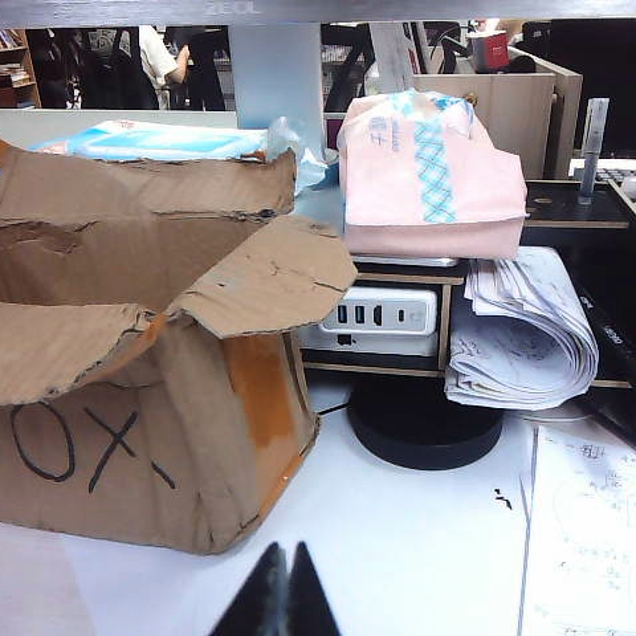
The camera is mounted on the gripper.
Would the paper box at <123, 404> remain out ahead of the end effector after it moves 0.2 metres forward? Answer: no
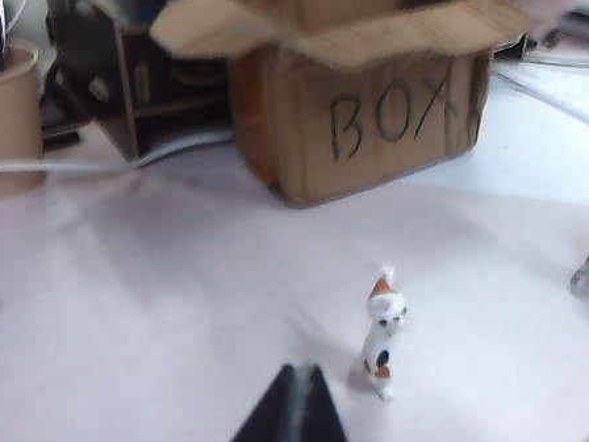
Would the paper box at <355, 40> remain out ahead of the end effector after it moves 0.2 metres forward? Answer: yes
